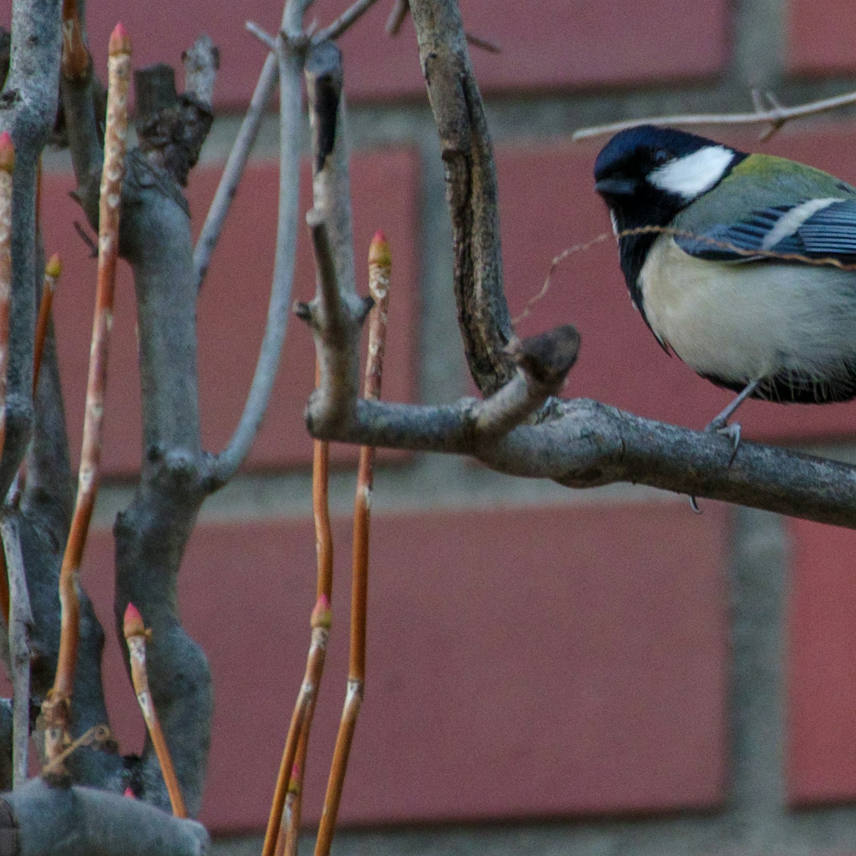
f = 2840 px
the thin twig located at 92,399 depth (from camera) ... 59 centimeters
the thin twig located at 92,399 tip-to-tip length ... 15 centimeters
